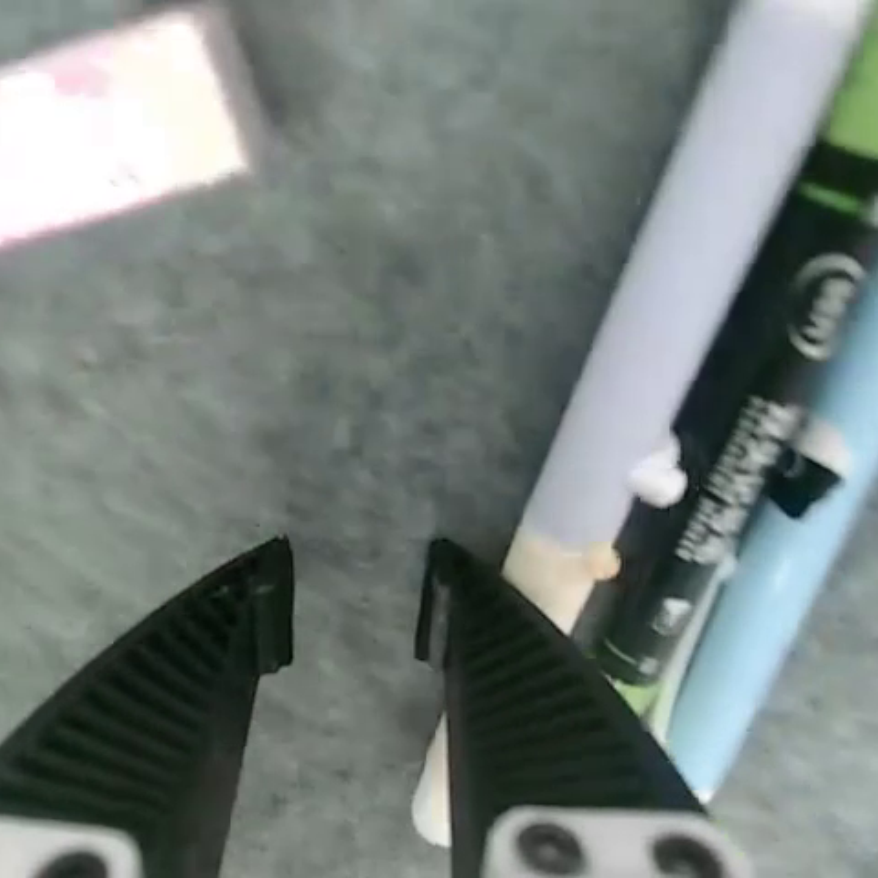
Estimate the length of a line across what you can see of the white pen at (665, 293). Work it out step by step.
Actual size ~ 1.2 cm
Endpoints: (621, 276), (722, 317)
Apparent size = sqrt((722 - 621)**2 + (317 - 276)**2) = 109 px
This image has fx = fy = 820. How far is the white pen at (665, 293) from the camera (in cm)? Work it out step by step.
Depth = focal length * actual size / apparent size = 820 * 1.2 / 109 = 9.0 cm
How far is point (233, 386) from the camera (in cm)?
11.2
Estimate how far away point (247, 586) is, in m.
0.11
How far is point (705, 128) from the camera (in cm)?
8.8
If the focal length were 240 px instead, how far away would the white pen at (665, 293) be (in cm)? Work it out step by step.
Depth = focal length * actual size / apparent size = 240 * 1.2 / 109 = 2.6 cm
